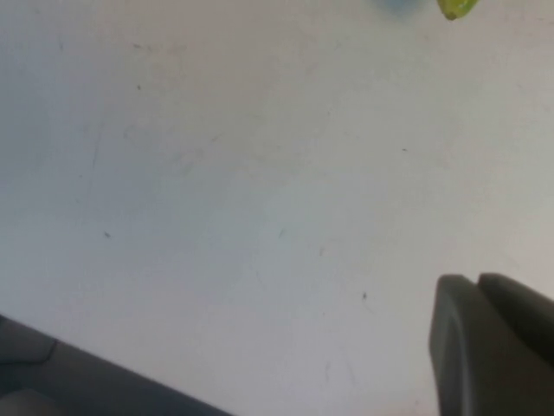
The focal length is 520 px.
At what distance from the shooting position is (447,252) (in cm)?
30.5

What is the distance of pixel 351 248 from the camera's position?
307 millimetres

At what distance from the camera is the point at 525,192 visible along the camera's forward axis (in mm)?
308

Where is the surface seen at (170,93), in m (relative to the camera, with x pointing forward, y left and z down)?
(0.311, 0.059, -0.072)

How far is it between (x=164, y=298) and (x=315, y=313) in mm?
89

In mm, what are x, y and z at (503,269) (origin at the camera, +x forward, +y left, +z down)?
(304, -135, 32)

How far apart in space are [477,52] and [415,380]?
0.644ft

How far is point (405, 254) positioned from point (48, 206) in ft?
0.698

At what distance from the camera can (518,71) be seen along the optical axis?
0.310 metres

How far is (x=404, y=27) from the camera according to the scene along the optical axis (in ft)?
1.024

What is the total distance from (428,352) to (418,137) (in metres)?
0.126

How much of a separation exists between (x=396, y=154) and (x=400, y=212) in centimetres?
3.5

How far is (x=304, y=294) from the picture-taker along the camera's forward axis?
30.7cm

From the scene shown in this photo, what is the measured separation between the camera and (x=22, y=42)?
1.028 ft

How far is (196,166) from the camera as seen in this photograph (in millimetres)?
310

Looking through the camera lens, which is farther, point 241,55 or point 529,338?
point 241,55

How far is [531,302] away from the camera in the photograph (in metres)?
0.100

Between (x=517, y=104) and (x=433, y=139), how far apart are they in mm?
53

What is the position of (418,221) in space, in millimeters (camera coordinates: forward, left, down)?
(307, -87, 4)

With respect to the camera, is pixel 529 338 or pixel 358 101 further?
pixel 358 101

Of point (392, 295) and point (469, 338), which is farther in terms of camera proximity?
point (392, 295)
